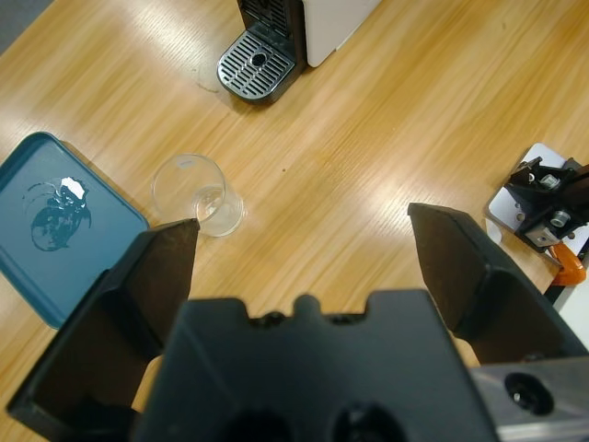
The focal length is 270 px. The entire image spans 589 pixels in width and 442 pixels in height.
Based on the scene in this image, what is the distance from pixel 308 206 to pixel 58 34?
46.1cm

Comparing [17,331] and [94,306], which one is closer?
[94,306]

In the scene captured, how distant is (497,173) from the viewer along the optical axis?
32.5 cm

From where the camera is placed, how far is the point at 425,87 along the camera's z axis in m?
0.346

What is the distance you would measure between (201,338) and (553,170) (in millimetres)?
381

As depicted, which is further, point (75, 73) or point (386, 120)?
point (75, 73)

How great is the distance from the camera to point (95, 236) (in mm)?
342

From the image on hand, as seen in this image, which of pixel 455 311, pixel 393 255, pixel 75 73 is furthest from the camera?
pixel 75 73

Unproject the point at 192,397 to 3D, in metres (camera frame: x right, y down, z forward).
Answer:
(-0.017, 0.025, 0.042)

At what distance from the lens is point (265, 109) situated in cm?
35.5

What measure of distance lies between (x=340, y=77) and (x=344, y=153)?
104mm

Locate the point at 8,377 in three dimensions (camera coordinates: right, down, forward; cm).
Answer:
(-36.6, 17.3, 32.4)

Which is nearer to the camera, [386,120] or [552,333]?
[552,333]

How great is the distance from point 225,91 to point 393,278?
320mm

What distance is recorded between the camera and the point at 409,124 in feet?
1.117

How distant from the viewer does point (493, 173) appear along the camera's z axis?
326 millimetres

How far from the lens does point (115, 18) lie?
1.268 feet

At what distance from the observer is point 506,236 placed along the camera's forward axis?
313 mm

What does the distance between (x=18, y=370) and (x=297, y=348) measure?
0.469 meters

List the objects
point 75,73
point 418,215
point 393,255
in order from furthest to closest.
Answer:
point 75,73 > point 393,255 > point 418,215

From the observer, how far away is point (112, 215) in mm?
345

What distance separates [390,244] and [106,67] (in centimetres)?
45.5

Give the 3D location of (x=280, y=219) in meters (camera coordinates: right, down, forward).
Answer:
(-0.025, -0.023, 0.334)
